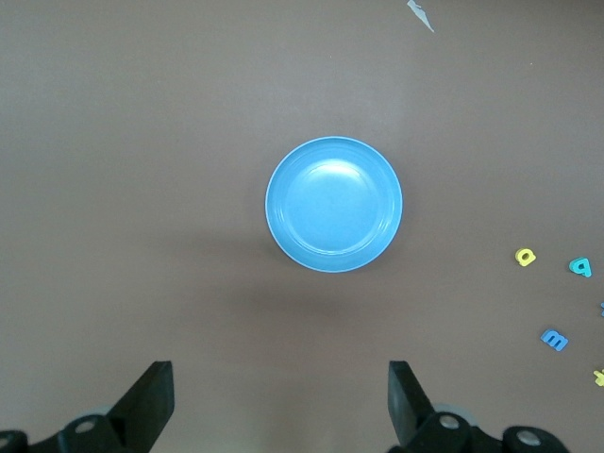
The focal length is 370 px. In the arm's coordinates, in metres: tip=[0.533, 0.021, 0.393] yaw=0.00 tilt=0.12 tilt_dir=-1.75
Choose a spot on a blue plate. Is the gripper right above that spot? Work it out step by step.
Blue plate: at (332, 204)
Going straight down, the gripper lands at: (303, 219)
Error right in the picture ≈ 0.044 m
Error up in the picture ≈ 0.022 m
Picture right, in the arm's axes = (cos(yaw), sin(yaw)) = (cos(0.00), sin(0.00)) = (1.000, 0.000)
Picture up, in the arm's axes = (-sin(yaw), cos(yaw)) = (0.000, 1.000)
Move = error right * picture right + error up * picture up = 0.044 * (1.000, 0.000) + 0.022 * (0.000, 1.000) = (0.044, 0.022) m
Target = tip + move = (0.533, 0.021) + (0.044, 0.022) = (0.577, 0.043) m
Length of the move = sqrt(0.044^2 + 0.022^2) = 0.049 m
Lined up (within 0.02 m)? 0.049 >= 0.02, so no
